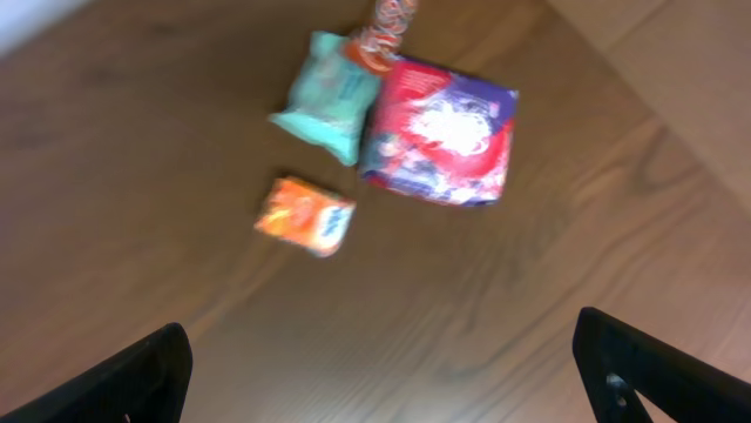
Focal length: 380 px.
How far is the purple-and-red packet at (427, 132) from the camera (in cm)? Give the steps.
True size ≈ 13.3 cm
Endpoints: (375, 117), (508, 156)
Size in pixels = √((508 − 375)² + (156 − 117)²) = 139 px
Distance = focal length × true size / size in pixels = 380 × 13.3 / 139 = 36.4 cm
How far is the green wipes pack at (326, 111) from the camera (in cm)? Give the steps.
True size ≈ 9.2 cm
Endpoints: (311, 142), (352, 63)
Size in pixels = √((352 − 311)² + (142 − 63)²) = 89 px
Distance = focal length × true size / size in pixels = 380 × 9.2 / 89 = 39.3 cm
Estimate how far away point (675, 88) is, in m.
0.467
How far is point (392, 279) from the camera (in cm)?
39.0
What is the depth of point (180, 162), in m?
0.385
